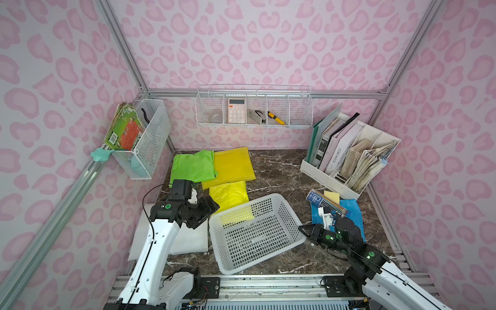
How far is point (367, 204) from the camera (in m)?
0.98
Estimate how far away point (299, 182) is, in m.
1.07
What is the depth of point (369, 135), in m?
0.98
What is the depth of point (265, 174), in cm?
110.7
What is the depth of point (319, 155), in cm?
103.6
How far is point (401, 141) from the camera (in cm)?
88.5
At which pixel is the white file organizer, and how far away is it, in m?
(341, 147), 0.907 m
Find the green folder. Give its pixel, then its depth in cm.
(319, 127), 88.2 cm
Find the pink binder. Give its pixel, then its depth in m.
(341, 143), 0.903 m
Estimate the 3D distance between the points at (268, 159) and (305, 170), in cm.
23.3
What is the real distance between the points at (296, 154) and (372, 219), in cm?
52.6
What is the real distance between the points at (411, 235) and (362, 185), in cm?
28.7
